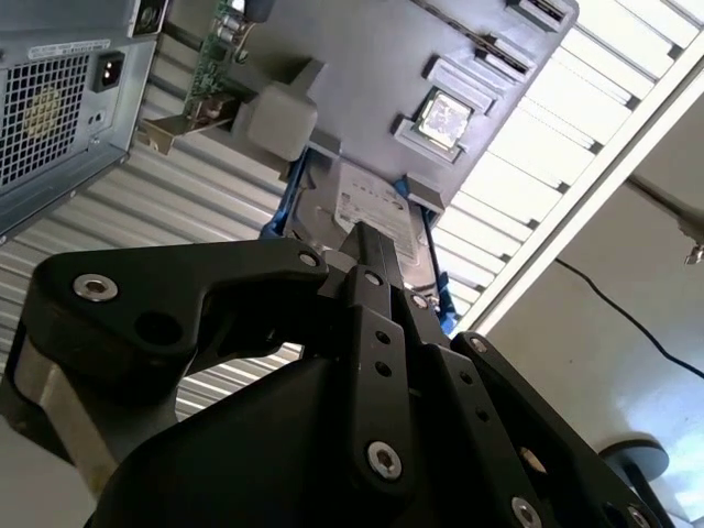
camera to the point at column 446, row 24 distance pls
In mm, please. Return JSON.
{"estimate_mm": 300}
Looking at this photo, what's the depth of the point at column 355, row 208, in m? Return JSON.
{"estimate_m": 0.28}
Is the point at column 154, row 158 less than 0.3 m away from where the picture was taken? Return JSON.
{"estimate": false}
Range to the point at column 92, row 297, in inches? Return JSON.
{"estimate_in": 3}
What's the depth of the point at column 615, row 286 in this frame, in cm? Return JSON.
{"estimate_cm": 140}
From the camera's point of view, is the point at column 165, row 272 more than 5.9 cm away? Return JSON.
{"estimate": true}
